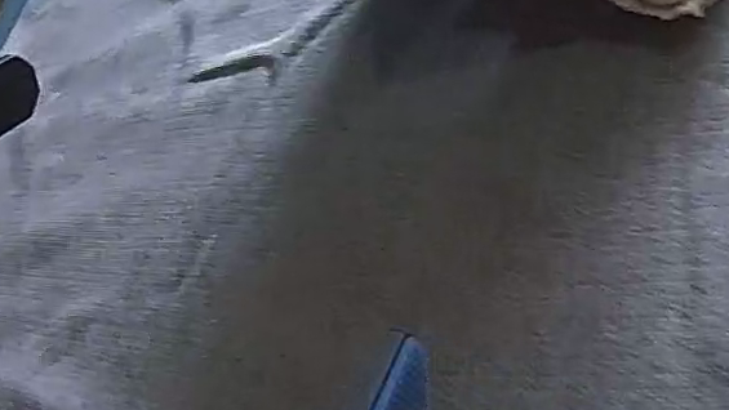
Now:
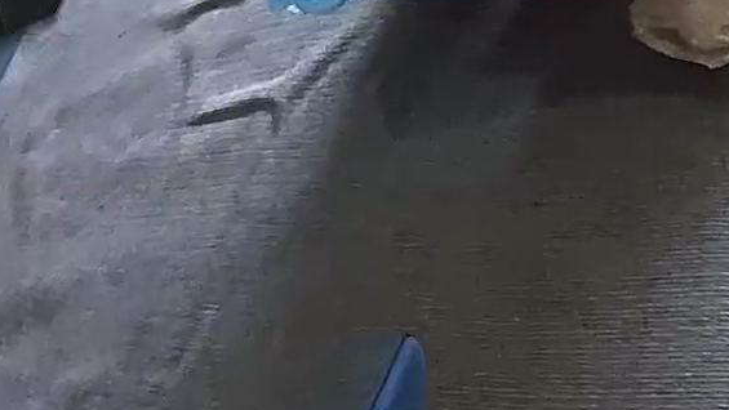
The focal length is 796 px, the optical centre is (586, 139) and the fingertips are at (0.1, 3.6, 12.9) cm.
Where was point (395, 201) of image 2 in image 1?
[383, 139]
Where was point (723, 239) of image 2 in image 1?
[672, 160]
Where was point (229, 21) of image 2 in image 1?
out of view
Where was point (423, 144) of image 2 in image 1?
[408, 89]
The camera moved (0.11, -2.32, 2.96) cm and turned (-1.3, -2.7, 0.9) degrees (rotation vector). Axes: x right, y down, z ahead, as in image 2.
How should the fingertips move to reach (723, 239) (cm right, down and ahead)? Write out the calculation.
Same point in image 1: (672, 160)
Lens distortion: small
With the camera's turn undone = (672, 160) rotated by (1.3, 2.7, -0.9) degrees = (710, 140)
Disparity in y = 140 - 239 = -99 px
Pixels from centre = 140 - 139 = 1 px
Depth = (focal length * move down - pixels from centre * move ahead) / disparity = (796 * (-2.32) - 1 * 2.96) / (-99) = (-1846.72 - 2.96) / (-99) = -1849.68 / (-99) = 18.7 cm
Right of the camera = (x - centre x) * depth / focal length = (723 - 586) * 18.7 / 796 = 3.2 cm
Down from the camera = (y - centre y) * depth / focal length = (239 - 139) * 18.7 / 796 = 2.3 cm
Offset = (right, down, depth) - fingertips = (3.2, 2.3, 18.7) - (0.1, 3.6, 12.9) = (3.1, -1.3, 5.8) cm
Would the fingertips close on that exact spot? no
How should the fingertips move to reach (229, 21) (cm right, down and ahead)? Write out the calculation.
Same point in image 1: out of view, so can't triangulate
Depth: about 30.7 cm
Right of the camera: about -15.0 cm
Down from the camera: about -5.0 cm
Offset = (right, down, depth) - fingertips = (-15.0, -5.0, 30.7) - (0.1, 3.6, 12.9) = (-15.1, -8.6, 17.8) cm
Would the fingertips close on that exact spot? no
